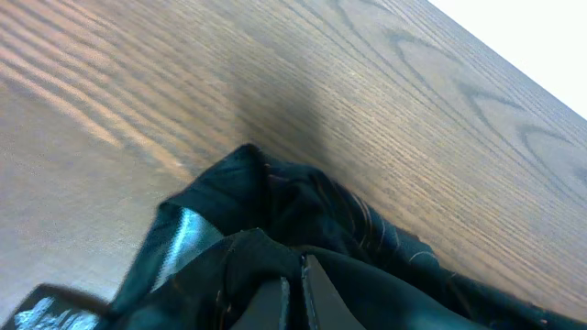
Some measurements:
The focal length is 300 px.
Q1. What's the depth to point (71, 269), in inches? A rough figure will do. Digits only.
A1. 7

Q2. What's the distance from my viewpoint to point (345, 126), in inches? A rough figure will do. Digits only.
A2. 11

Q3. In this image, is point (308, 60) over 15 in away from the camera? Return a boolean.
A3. false

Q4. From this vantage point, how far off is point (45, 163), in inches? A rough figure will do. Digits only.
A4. 7

